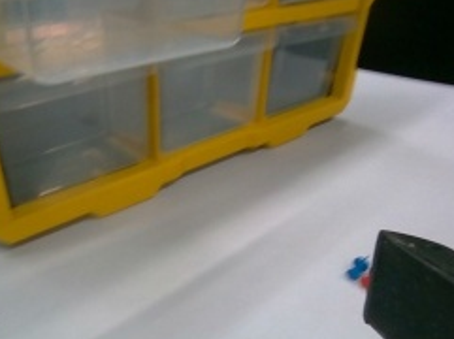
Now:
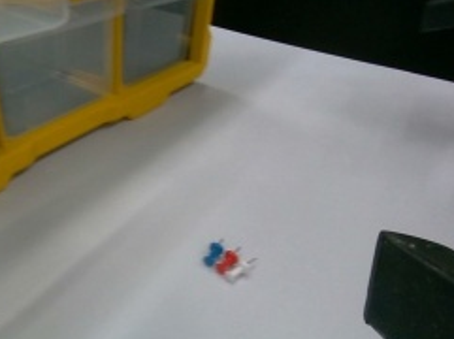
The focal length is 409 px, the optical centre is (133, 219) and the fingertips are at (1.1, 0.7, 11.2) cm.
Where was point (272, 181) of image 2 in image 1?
[422, 210]
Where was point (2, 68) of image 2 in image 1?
[165, 92]
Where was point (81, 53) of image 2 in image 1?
[227, 86]
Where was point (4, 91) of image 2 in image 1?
[164, 112]
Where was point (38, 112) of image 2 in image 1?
[186, 134]
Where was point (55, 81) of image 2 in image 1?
[200, 112]
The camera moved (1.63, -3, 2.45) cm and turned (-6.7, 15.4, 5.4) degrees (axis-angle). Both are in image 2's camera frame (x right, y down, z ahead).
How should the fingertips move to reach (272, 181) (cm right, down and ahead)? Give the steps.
Same point in image 1: (422, 210)
Lens distortion: small
Corrected for the turn = (422, 210) rotated by (6.7, -15.4, -5.4) degrees = (279, 147)
Disparity in y = 147 - 181 = -34 px
Pixels from centre = 147 - 219 = -72 px
Depth = (focal length * move down - pixels from centre * move ahead) / disparity = (409 * (-3) - (-72) * 2.45) / (-34) = (-1227 - (-176.4)) / (-34) = -1050.6 / (-34) = 30.9 cm
Right of the camera = (x - centre x) * depth / focal length = (272 - 133) * 30.9 / 409 = 10.5 cm
Down from the camera = (y - centre y) * depth / focal length = (181 - 219) * 30.9 / 409 = -2.9 cm
Offset = (right, down, depth) - fingertips = (10.5, -2.9, 30.9) - (1.1, 0.7, 11.2) = (9.4, -3.6, 19.7) cm
Between the fingers? no
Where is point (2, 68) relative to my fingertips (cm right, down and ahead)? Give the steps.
Same point in image 1: (165, 92)
Lens distortion: small
Corrected for the turn = (165, 92) rotated by (6.7, -15.4, -5.4) degrees = (38, 37)
Disparity in x = 38 - 2 = 36 px
Pixels from centre = 38 - 133 = -95 px
Depth = (focal length * move right - pixels from centre * move ahead) / disparity = (409 * 1.63 - (-95) * 2.45) / 36 = (666.67 - (-232.75)) / 36 = 899.42 / 36 = 25.0 cm
Right of the camera = (x - centre x) * depth / focal length = (2 - 133) * 25.0 / 409 = -8.0 cm
Down from the camera = (y - centre y) * depth / focal length = (68 - 219) * 25.0 / 409 = -9.2 cm
Offset = (right, down, depth) - fingertips = (-8.0, -9.2, 25.0) - (1.1, 0.7, 11.2) = (-9.1, -9.9, 13.8) cm
Between the fingers? no
